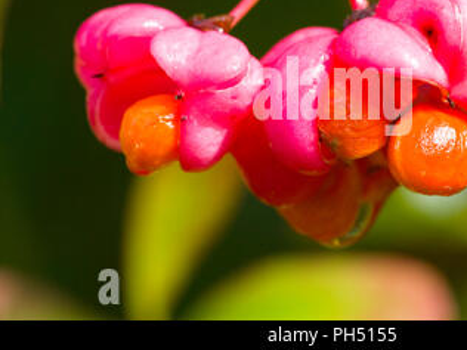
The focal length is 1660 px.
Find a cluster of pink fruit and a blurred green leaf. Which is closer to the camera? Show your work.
Cluster of pink fruit: at (311, 155), depth: about 10.0 cm
Blurred green leaf: at (331, 290), depth: about 14.9 cm
Comparison: 10.0 < 14.9
Closer: cluster of pink fruit
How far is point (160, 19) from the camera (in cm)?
10.4
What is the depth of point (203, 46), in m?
0.101
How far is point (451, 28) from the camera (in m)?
0.099
